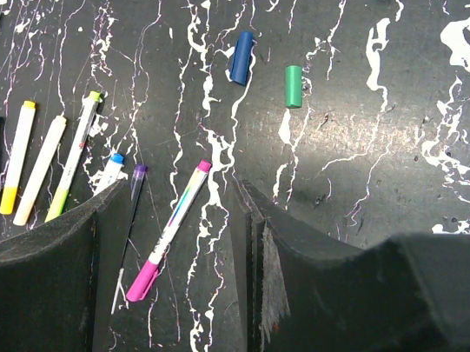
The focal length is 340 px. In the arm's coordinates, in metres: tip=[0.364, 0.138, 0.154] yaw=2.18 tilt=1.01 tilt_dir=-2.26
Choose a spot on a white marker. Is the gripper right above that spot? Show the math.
White marker: at (56, 128)
Going straight down, the gripper lands at: (250, 179)
Offset right in the picture ≈ -0.191 m
Offset up in the picture ≈ 0.050 m
Picture right, in the arm's axes = (cos(yaw), sin(yaw)) = (cos(2.18), sin(2.18)) = (-0.572, 0.820)
Picture up, in the arm's axes = (-sin(yaw), cos(yaw)) = (-0.820, -0.572)
Move = offset right × picture right + offset up × picture up = -0.191 × (-0.572, 0.820) + 0.050 × (-0.820, -0.572) = (0.068, -0.185) m
Target = tip + move = (0.364, 0.138) + (0.068, -0.185) = (0.432, -0.047) m
Length of the move = √(0.068² + (-0.185)²) = 0.197 m
Lined up (within 0.02 m)? 0.197 ≥ 0.02, so no
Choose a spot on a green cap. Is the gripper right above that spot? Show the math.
Green cap: at (293, 87)
Going straight down, the gripper lands at: (250, 179)
Offset right in the picture ≈ 0.035 m
Offset up in the picture ≈ 0.069 m
Picture right, in the arm's axes = (cos(yaw), sin(yaw)) = (cos(2.18), sin(2.18)) = (-0.572, 0.820)
Picture up, in the arm's axes = (-sin(yaw), cos(yaw)) = (-0.820, -0.572)
Move = offset right × picture right + offset up × picture up = 0.035 × (-0.572, 0.820) + 0.069 × (-0.820, -0.572) = (-0.077, -0.011) m
Target = tip + move = (0.364, 0.138) + (-0.077, -0.011) = (0.287, 0.127) m
Length of the move = √((-0.077)² + (-0.011)²) = 0.078 m
Lined up (within 0.02 m)? 0.078 ≥ 0.02, so no
